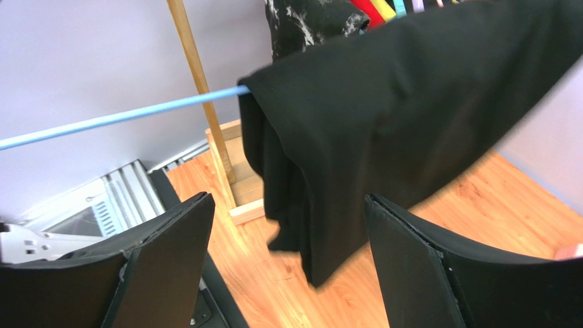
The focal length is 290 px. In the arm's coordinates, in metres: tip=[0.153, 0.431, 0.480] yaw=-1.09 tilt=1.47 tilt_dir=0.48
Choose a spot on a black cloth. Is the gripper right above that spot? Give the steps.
Black cloth: pixel (306, 22)
Spot straight below the gripper: (287, 314)
Offset right in the image: about 0.028 m
Offset up in the image: about 0.317 m
Image right, in the arm's axes = (cos(yaw), sin(yaw)) = (cos(-1.09), sin(-1.09)) = (0.462, -0.887)
Image up, in the arm's axes = (-sin(yaw), cos(yaw)) = (0.887, 0.462)
Move = offset right * image right + offset up * image up = 0.028 * (0.462, -0.887) + 0.317 * (0.887, 0.462) = (0.294, 0.122) m
Target = tip + move = (0.153, 0.431) + (0.294, 0.122) = (0.447, 0.553) m
Length of the move = sqrt(0.294^2 + 0.122^2) = 0.318 m
Lined up (within 0.02 m)? 0.318 >= 0.02, so no
